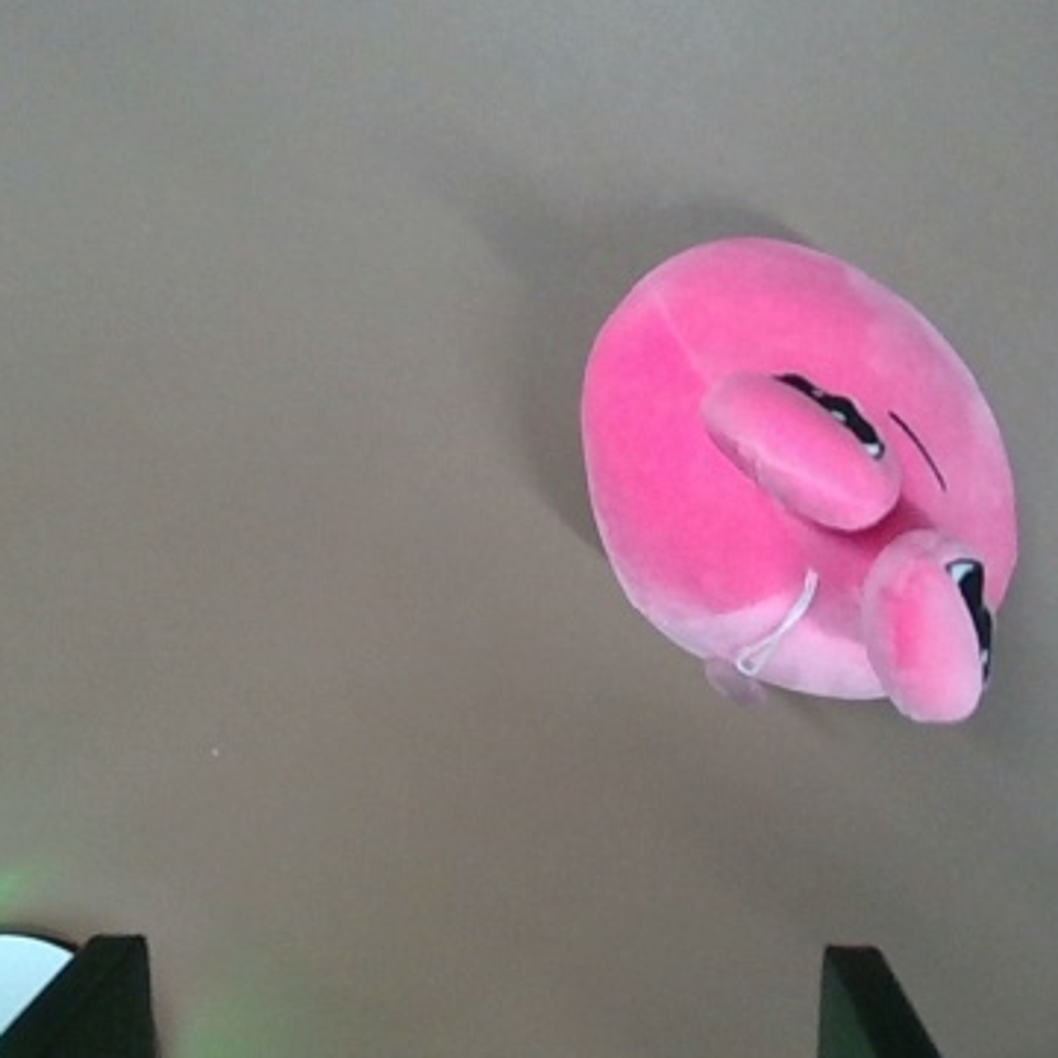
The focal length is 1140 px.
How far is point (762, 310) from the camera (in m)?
0.38
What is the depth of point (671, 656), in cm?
52.2
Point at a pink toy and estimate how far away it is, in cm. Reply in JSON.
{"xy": [800, 483], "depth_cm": 31.8}
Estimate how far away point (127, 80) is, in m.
0.48
